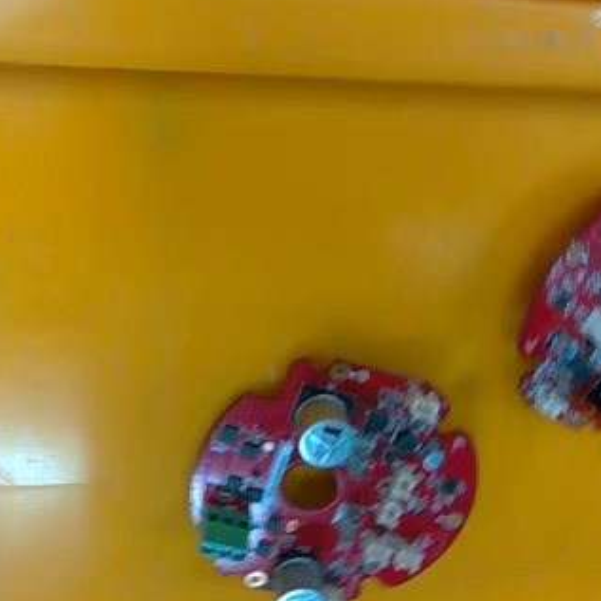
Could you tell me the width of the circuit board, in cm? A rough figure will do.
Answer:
9
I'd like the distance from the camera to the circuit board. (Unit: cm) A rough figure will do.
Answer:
25
